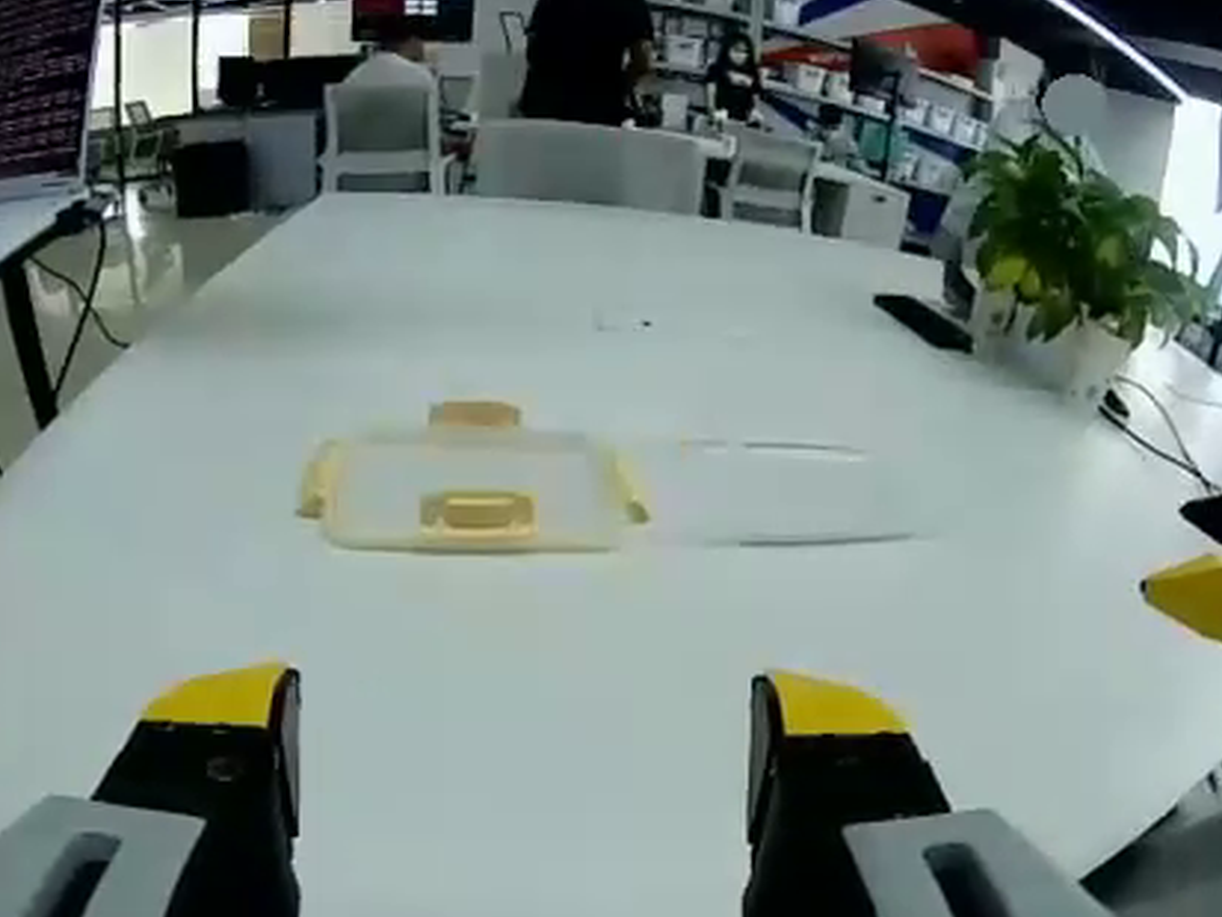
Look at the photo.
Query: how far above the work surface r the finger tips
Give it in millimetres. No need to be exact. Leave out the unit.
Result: 131
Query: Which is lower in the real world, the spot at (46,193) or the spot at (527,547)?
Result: spot at (527,547)
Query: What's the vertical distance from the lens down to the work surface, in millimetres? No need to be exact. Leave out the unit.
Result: 235
